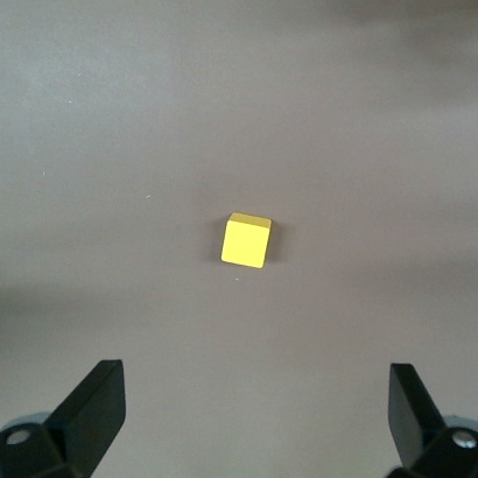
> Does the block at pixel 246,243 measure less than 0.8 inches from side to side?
nope
